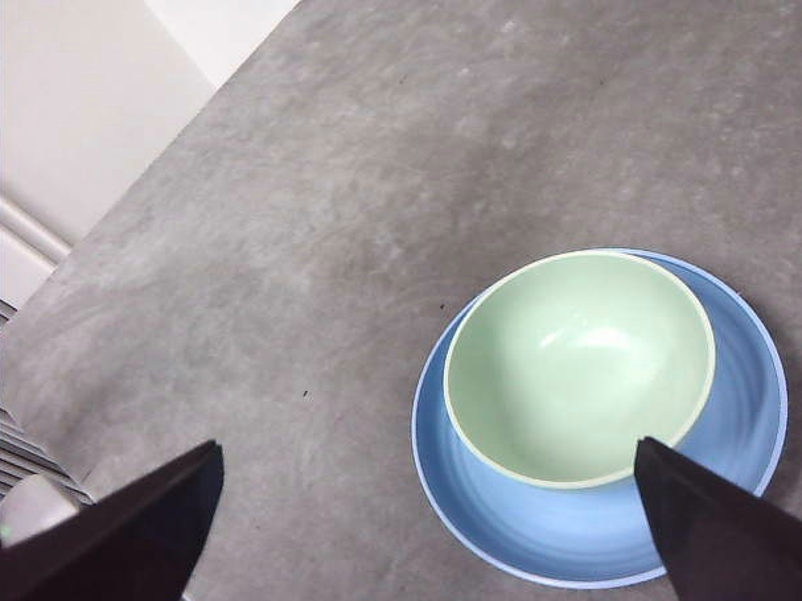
Suppose the photo fades out column by column, beginning on the left. Is the green bowl at pixel <582, 357> gone before the middle of the picture?
no
Which direction of camera yaw, right or left, would bring the green bowl at pixel <582, 357> closer to the middle of the image?
right
